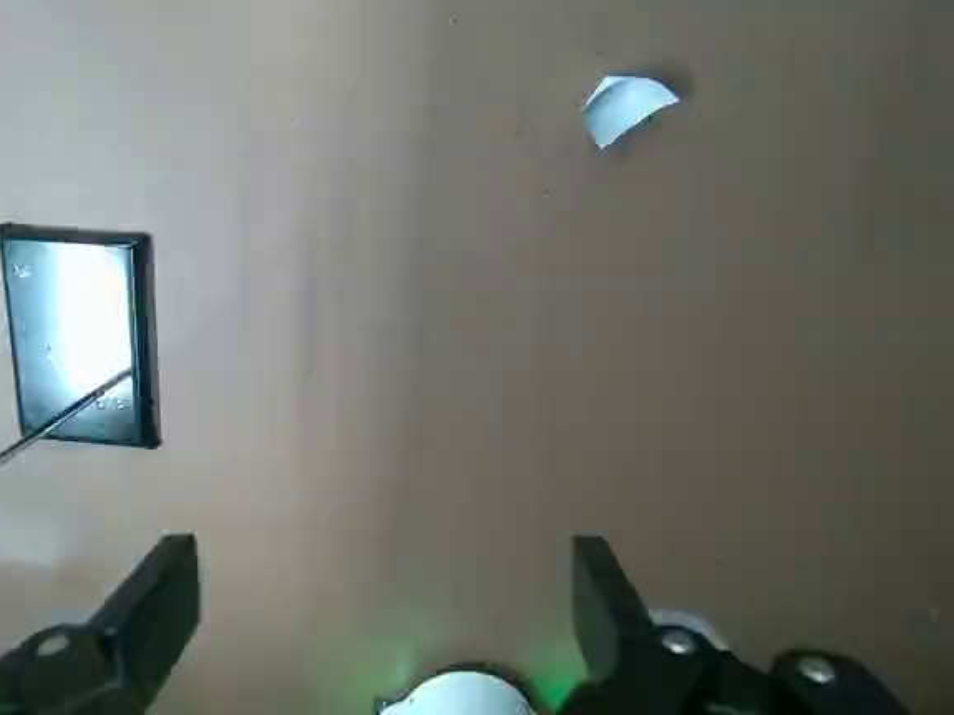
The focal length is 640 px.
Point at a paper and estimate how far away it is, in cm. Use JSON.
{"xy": [624, 105], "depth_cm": 51.5}
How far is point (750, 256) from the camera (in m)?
0.555
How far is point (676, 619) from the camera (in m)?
0.660
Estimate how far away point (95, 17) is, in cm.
52.0
